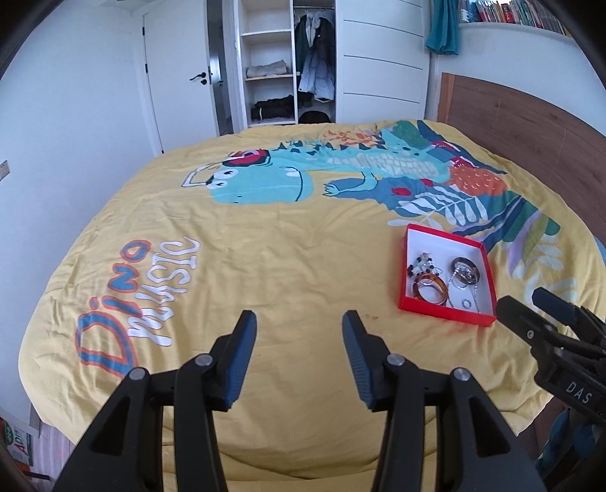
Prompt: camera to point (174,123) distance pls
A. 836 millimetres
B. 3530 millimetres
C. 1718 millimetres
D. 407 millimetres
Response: C

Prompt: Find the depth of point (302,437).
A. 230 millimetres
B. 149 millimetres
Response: A

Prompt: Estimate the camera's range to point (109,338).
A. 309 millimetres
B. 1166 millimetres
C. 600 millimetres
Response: A

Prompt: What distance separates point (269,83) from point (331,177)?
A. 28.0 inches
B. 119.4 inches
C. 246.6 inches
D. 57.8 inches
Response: D

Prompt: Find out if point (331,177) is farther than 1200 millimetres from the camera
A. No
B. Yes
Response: A

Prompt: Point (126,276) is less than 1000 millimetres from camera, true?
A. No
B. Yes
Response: B

